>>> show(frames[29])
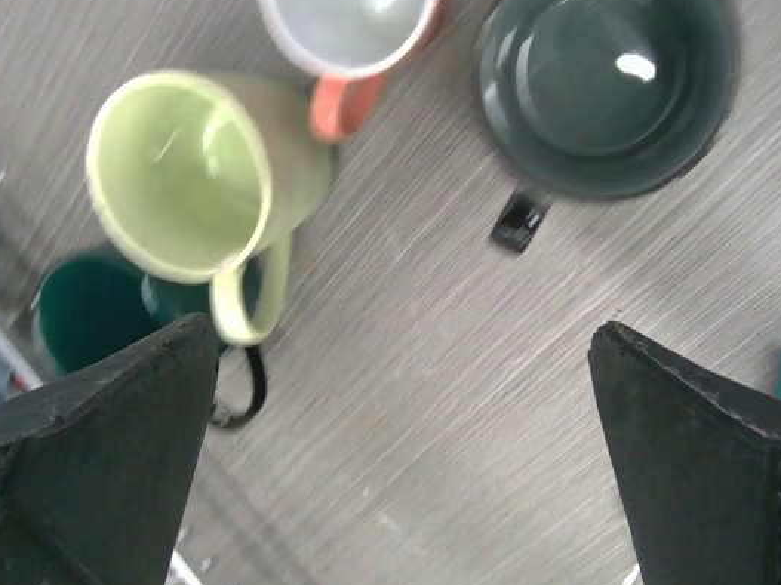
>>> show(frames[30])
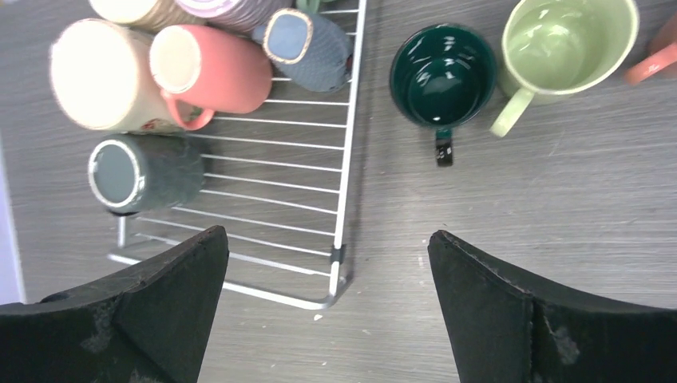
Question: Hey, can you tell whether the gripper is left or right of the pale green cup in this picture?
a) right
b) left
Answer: b)

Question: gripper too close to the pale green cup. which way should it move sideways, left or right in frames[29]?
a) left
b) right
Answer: b)

